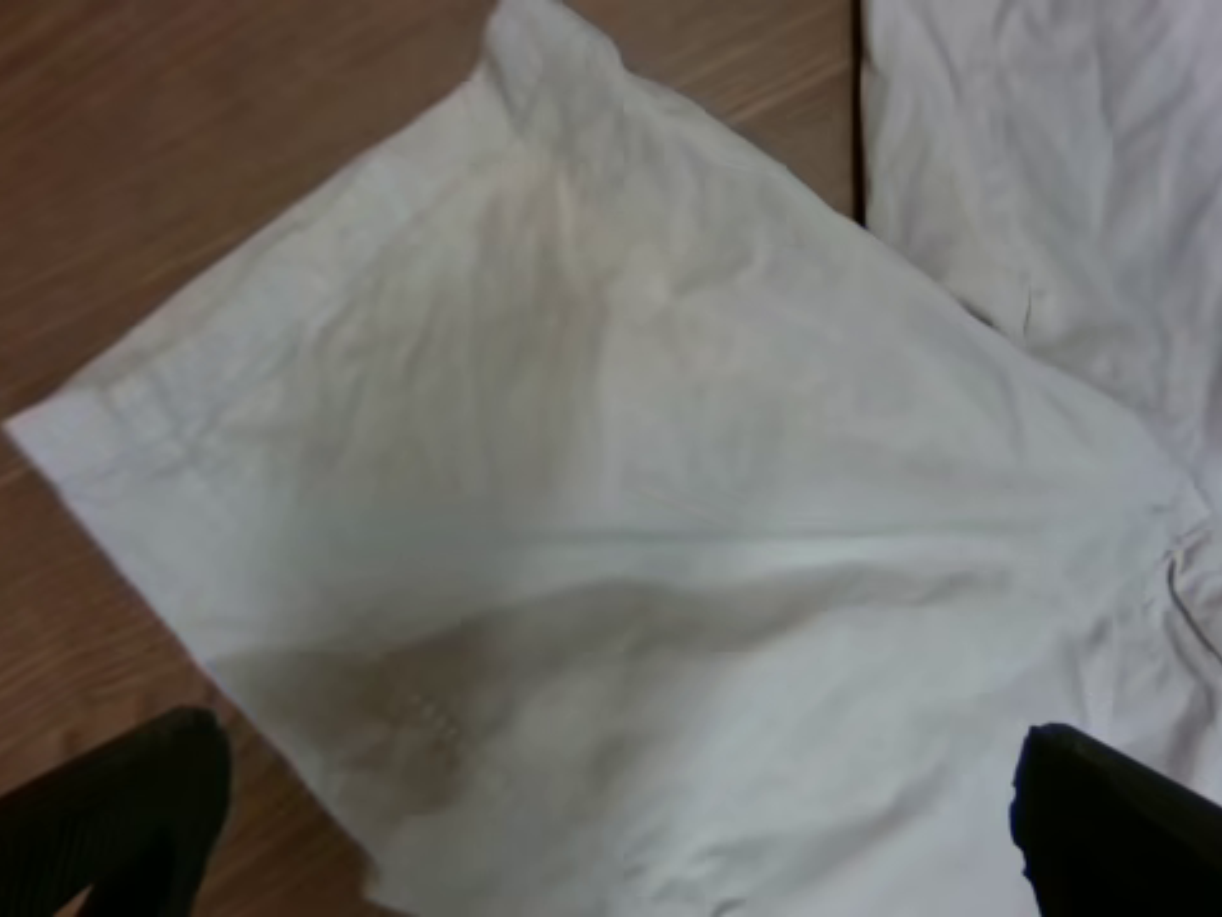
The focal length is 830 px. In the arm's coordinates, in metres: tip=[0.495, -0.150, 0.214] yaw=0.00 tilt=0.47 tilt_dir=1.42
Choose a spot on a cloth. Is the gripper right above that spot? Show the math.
Cloth: pixel (642, 546)
Going straight down, the gripper lands at: (577, 556)
Offset right in the image: about 0.024 m
Offset up in the image: about 0.005 m
Image right, in the arm's axes = (cos(yaw), sin(yaw)) = (cos(0.00), sin(0.00)) = (1.000, 0.000)
Image up, in the arm's axes = (-sin(yaw), cos(yaw)) = (0.000, 1.000)
Move = offset right * image right + offset up * image up = 0.024 * (1.000, 0.000) + 0.005 * (0.000, 1.000) = (0.024, 0.005) m
Target = tip + move = (0.495, -0.150) + (0.024, 0.005) = (0.519, -0.145) m
Distance to move = sqrt(0.024^2 + 0.005^2) = 0.025 m
Lined up (within 0.02 m)? 0.025 >= 0.02, so no
